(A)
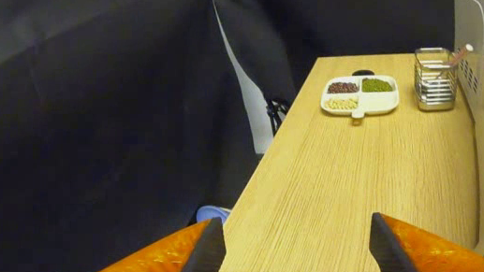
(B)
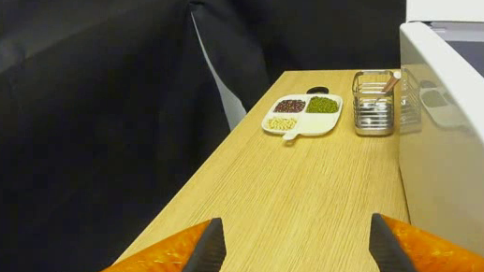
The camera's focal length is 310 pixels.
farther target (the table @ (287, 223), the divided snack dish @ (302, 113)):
the divided snack dish
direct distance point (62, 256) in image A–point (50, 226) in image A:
9.4 centimeters
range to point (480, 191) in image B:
12.8 centimeters
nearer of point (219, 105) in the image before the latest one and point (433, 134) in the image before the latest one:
point (433, 134) in the image before the latest one
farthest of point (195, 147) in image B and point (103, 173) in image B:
point (195, 147) in image B
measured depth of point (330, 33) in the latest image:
81.4 centimeters
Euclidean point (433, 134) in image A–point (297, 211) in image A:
27.6 centimeters
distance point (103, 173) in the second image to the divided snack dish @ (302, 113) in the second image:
58.0 centimeters
